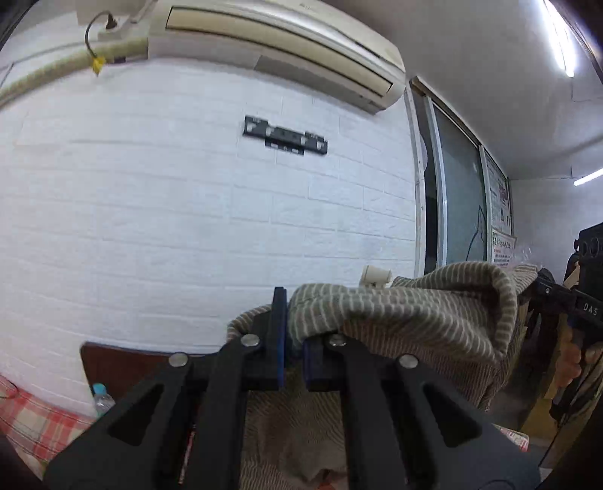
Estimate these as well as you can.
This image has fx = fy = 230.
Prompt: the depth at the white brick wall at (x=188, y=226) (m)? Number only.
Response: 0.472

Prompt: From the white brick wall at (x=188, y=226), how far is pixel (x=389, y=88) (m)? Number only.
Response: 0.733

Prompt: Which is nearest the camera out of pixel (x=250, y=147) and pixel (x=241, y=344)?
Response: pixel (x=241, y=344)

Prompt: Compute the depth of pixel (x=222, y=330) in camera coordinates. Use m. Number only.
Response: 0.490

